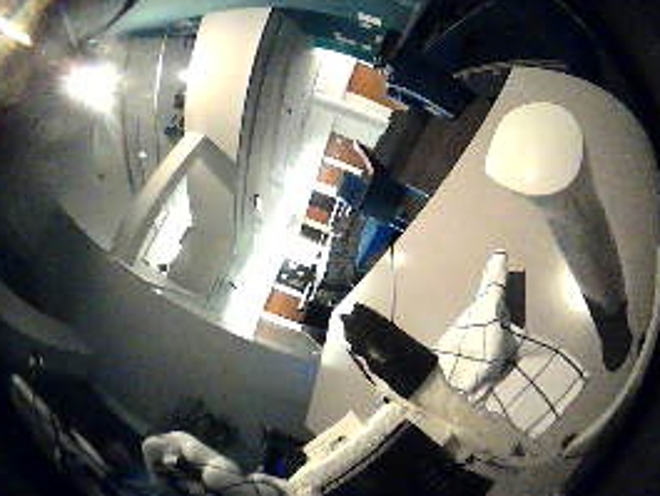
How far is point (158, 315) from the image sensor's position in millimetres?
1683

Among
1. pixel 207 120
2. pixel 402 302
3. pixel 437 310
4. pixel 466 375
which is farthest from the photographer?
pixel 207 120

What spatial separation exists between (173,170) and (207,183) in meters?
0.88

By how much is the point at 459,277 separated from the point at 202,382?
2.53m

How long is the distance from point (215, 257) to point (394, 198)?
4.06 metres

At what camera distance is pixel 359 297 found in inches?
39.86

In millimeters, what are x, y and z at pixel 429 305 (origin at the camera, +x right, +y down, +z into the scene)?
(263, 150, 453)

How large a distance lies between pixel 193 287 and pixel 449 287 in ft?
15.40

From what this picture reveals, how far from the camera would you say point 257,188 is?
4.60m

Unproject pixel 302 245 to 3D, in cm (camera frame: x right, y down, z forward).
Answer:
(-92.0, -8.5, 631.2)

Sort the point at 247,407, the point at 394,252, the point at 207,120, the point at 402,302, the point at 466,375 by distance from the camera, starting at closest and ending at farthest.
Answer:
the point at 466,375 < the point at 402,302 < the point at 394,252 < the point at 247,407 < the point at 207,120

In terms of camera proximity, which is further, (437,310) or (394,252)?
(394,252)

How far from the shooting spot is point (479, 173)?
40.6cm

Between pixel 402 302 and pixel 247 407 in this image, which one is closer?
pixel 402 302

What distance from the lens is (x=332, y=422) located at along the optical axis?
606mm

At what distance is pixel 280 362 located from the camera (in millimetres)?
1870

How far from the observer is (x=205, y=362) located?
1654 mm

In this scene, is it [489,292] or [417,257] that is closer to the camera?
[489,292]

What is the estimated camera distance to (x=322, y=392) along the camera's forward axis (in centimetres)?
89.1

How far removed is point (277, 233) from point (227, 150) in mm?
3423

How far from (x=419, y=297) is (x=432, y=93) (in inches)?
96.48

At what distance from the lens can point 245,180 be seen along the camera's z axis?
12.723 feet

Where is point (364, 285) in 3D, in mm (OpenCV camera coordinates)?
(192, 205, 1019)
